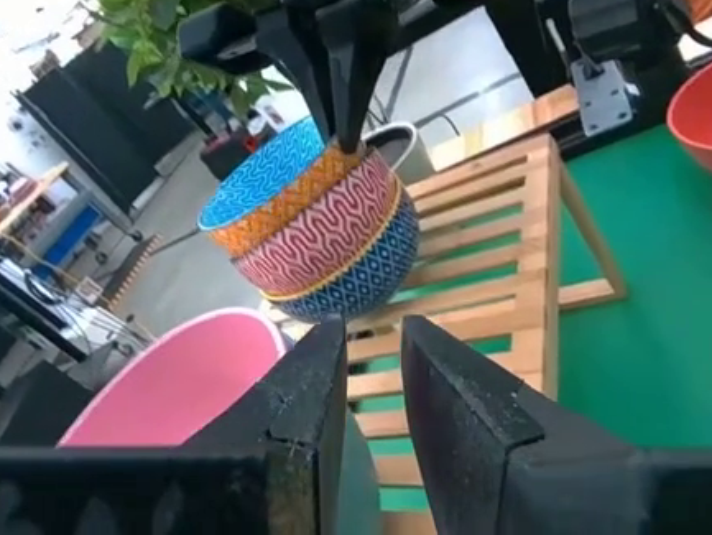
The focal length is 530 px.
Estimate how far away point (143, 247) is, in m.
4.688
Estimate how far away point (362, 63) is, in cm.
30.0
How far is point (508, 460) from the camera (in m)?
0.057
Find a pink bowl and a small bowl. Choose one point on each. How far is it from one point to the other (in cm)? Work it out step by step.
Pink bowl: pixel (329, 232), depth ≈ 29.9 cm
Small bowl: pixel (359, 290), depth ≈ 31.8 cm
Gap across the image ≈ 3.8 cm
Depth gap = 31.8 - 29.9 = 1.9 cm
Distance = √(gap across the image² + depth gap²) = √(3.8² + 1.9²) = 4.2 cm
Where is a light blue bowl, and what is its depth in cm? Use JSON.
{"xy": [290, 153], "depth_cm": 38.0}
